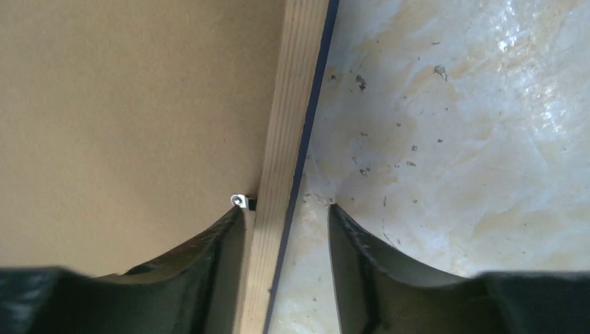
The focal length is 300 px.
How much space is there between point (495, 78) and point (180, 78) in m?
0.132

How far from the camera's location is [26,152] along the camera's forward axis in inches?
7.48

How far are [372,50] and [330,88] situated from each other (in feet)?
0.073

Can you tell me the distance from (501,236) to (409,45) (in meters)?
0.092

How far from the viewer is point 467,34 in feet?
0.348

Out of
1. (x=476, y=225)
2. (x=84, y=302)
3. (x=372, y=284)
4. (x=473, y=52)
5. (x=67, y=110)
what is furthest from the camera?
(x=67, y=110)

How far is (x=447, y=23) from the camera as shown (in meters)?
0.106

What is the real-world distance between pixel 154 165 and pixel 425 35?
14.6 cm

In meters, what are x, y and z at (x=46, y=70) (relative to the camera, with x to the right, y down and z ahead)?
(-0.133, -0.052, 0.158)

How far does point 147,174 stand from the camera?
0.171m

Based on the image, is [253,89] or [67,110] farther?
[67,110]

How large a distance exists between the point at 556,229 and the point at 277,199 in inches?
4.76

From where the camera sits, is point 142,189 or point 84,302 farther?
point 142,189

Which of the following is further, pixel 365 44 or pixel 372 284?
pixel 365 44

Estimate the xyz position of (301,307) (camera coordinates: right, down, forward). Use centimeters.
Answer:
(0.4, 8.8, 19.1)

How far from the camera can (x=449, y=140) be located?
0.402 feet

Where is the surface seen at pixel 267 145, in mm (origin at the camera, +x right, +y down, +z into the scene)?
(-13, -11, 141)

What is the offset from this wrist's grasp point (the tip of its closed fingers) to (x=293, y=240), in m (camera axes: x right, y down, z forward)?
(0.003, 0.020, 0.021)

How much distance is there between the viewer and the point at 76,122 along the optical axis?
0.168m

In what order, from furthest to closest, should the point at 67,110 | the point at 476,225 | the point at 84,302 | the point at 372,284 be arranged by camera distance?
1. the point at 67,110
2. the point at 476,225
3. the point at 372,284
4. the point at 84,302

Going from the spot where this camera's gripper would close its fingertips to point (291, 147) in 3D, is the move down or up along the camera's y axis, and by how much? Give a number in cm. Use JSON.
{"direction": "up", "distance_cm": 3.0}

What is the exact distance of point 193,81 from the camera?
141 millimetres

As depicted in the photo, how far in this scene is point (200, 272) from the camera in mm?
73

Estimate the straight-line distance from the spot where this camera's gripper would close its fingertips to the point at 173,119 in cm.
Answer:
7.3

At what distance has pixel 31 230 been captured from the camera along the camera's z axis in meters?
0.231

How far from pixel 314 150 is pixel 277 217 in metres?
0.040

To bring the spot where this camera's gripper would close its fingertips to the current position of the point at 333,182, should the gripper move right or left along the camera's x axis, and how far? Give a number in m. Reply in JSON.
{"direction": "right", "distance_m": 0.023}
